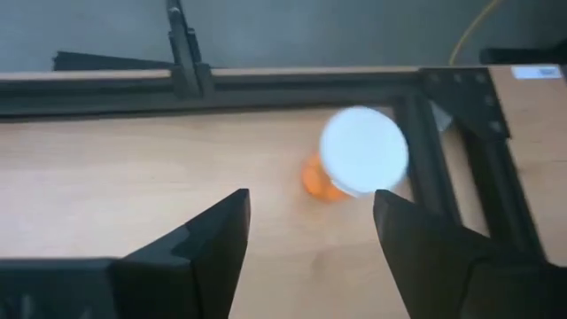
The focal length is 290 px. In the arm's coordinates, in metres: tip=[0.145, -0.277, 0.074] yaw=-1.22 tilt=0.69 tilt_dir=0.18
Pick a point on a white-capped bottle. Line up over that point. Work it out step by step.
White-capped bottle: at (360, 159)
Going straight down, the gripper lands at: (280, 227)
Gap right in the image ≈ 0.033 m
Gap up in the image ≈ 0.028 m
Image right, in the arm's axes = (cos(yaw), sin(yaw)) = (cos(-1.22), sin(-1.22)) = (0.344, -0.939)
Image up, in the arm's axes = (-sin(yaw), cos(yaw)) = (0.939, 0.344)
Move = gap right × image right + gap up × image up = 0.033 × (0.344, -0.939) + 0.028 × (0.939, 0.344) = (0.038, -0.021) m
New position = tip + move = (0.145, -0.277) + (0.038, -0.021) = (0.183, -0.298) m
Length of the move = √(0.038² + (-0.021)²) = 0.043 m
Lined up before the move (within 0.02 m)? 0.043 ≥ 0.02, so no
